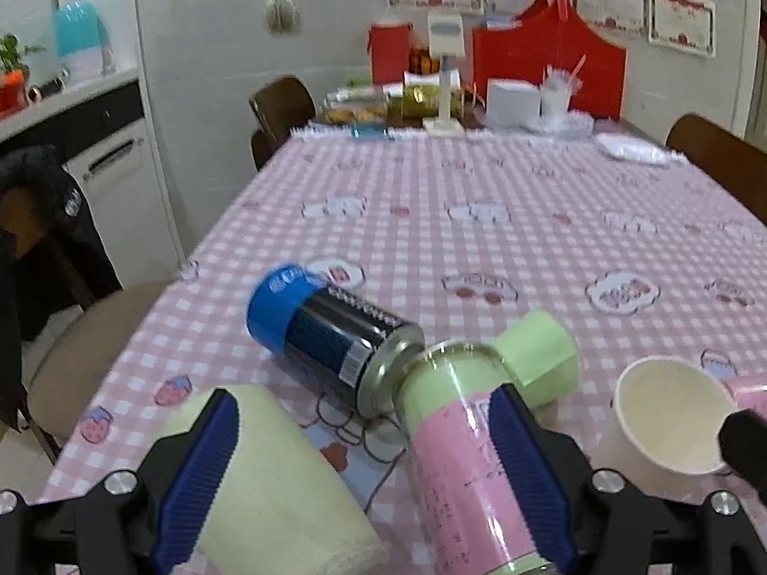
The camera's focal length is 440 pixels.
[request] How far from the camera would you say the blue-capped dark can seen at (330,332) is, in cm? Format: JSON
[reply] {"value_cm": 25.8}
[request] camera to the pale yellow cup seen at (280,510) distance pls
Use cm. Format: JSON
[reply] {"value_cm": 15.5}
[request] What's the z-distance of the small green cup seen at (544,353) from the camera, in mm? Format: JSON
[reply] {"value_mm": 245}
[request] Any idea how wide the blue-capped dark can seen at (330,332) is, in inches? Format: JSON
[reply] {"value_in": 2.2}
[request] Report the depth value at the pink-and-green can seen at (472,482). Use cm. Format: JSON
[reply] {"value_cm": 17.0}
